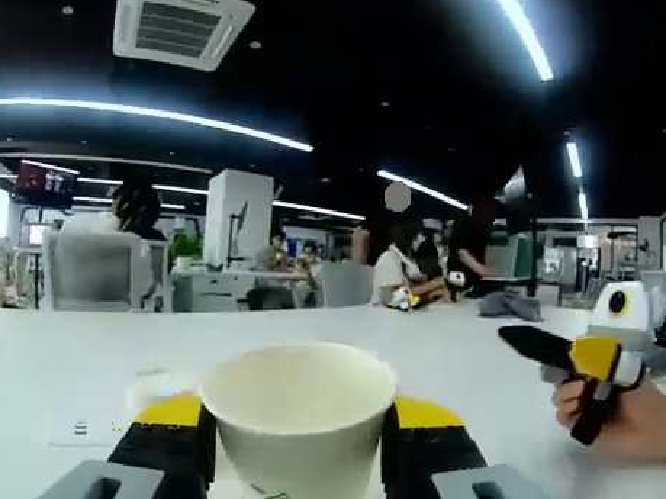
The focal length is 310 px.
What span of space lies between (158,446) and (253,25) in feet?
8.622

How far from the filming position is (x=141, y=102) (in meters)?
2.835

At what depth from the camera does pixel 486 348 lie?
2.025 ft

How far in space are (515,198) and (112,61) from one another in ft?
11.797

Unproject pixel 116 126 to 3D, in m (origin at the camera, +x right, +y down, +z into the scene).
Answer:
(-3.126, -1.867, 3.445)

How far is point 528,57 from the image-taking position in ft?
6.030

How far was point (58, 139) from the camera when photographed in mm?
3404

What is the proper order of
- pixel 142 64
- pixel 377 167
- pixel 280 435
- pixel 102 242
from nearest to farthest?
pixel 280 435
pixel 102 242
pixel 142 64
pixel 377 167

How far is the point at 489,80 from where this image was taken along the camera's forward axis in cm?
232.9

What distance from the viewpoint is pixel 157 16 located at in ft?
4.545

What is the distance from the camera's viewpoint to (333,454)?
79 millimetres

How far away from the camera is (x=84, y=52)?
5.630ft

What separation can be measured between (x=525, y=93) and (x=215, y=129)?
390.4 cm

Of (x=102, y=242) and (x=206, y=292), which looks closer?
(x=102, y=242)

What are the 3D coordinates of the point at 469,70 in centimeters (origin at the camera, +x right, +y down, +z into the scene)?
(127.4, -162.3, 225.4)

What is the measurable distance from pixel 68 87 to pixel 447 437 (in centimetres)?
411.6

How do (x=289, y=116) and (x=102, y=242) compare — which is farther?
(x=289, y=116)

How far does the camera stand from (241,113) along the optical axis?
11.011 ft

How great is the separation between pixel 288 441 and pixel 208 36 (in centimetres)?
248.4

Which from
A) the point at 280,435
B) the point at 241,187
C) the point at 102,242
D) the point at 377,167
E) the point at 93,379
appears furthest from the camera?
the point at 241,187

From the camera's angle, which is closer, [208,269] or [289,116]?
[208,269]

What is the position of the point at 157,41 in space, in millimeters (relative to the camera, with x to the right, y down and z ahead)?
(-1277, -1615, 1652)

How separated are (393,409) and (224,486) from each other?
0.180m
